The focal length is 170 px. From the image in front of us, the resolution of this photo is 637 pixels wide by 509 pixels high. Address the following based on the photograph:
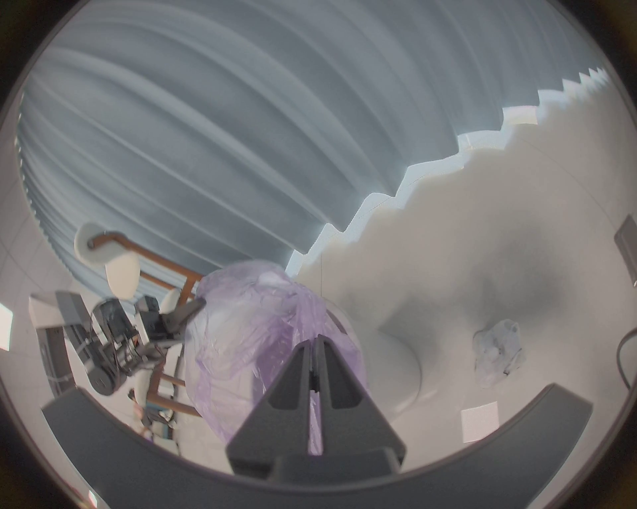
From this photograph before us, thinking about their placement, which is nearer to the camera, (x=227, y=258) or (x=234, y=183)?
(x=234, y=183)

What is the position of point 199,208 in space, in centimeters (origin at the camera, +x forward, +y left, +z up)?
(57.8, 46.1, 18.0)

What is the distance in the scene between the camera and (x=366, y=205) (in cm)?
60.4

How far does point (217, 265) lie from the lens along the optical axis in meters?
0.794

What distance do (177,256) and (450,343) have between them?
109.0 cm

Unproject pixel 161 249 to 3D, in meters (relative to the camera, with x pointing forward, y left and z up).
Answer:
(0.685, 0.792, 0.030)

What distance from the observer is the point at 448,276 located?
30.7 cm

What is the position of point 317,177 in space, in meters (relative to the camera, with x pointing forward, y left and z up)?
(0.513, 0.002, 0.245)

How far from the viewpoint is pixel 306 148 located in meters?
0.463

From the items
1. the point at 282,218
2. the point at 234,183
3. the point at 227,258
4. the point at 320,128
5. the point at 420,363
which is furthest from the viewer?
the point at 227,258

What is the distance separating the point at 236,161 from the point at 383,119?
466mm

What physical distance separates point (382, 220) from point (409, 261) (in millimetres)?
177

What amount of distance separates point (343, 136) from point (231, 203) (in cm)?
41.2

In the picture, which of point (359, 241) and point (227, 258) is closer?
point (359, 241)

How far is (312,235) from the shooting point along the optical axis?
0.699m

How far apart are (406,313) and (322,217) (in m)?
0.402

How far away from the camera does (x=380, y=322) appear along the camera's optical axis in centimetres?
37.5

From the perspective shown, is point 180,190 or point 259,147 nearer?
point 259,147

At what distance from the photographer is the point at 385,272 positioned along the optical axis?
0.429 metres

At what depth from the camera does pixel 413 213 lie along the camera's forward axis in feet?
1.424

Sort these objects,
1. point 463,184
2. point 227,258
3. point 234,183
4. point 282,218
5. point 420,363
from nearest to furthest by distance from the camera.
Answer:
point 420,363 → point 463,184 → point 234,183 → point 282,218 → point 227,258

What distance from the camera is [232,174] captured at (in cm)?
50.6

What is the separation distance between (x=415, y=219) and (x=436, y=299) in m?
0.220
